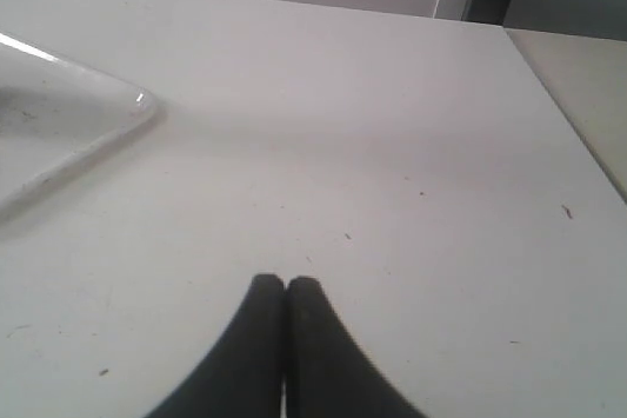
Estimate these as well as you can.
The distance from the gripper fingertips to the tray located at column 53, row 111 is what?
The distance from the fingertips to the tray is 15 in.
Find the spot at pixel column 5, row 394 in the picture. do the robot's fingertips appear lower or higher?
In the picture, the robot's fingertips appear higher than the spot at pixel column 5, row 394.
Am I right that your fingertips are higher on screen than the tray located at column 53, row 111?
No.
